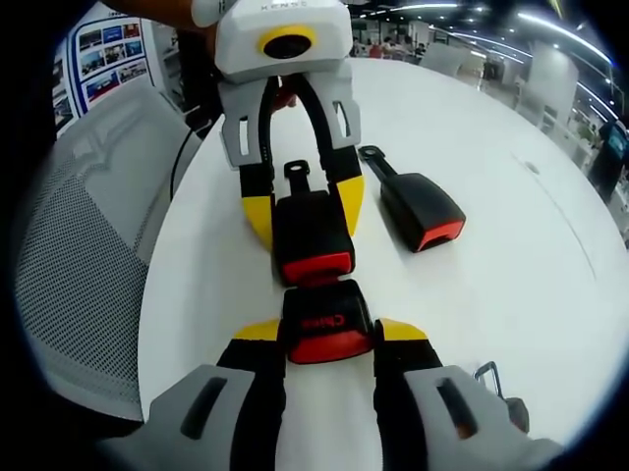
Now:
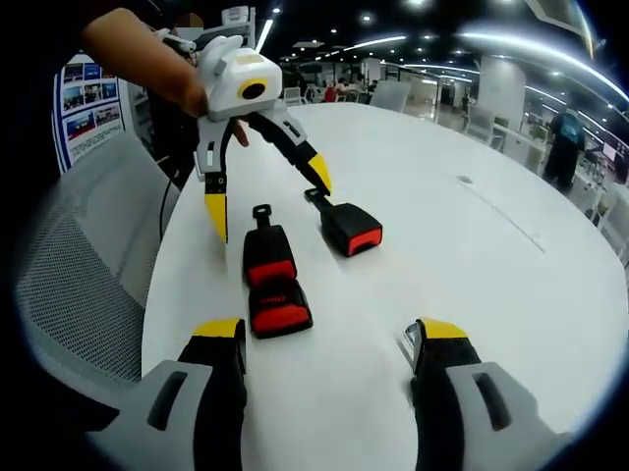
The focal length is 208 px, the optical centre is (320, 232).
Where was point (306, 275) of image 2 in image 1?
[358, 271]
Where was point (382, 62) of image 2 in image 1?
[431, 27]
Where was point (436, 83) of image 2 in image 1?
[486, 57]
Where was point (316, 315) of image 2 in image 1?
hidden
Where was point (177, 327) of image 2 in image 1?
[180, 324]
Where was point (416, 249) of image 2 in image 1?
[492, 251]
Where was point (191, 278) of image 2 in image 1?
[201, 257]
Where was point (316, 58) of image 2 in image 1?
[361, 15]
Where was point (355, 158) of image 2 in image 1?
[414, 117]
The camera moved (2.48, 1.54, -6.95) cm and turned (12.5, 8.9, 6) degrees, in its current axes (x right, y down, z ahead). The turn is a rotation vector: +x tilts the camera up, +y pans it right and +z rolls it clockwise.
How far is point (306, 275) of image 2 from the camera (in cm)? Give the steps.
Same point in image 1: (358, 271)
Lens distortion: small
Corrected for the turn = (358, 271) rotated by (-12.5, -8.9, -6) degrees = (333, 317)
Shift in y = 317 - 275 = 42 px
Pixels from centre = 317 - 232 = 85 px
Depth = (focal length × move down - pixels from centre × move ahead) / shift = (208 × 1.54 - 85 × (-6.95)) / 42 = (320.32 - (-590.75)) / 42 = 911.07 / 42 = 21.7 cm
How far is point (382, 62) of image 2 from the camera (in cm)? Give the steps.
Same point in image 1: (431, 27)
Lens distortion: too large to triangulate
Depth ≈ 439.6 cm
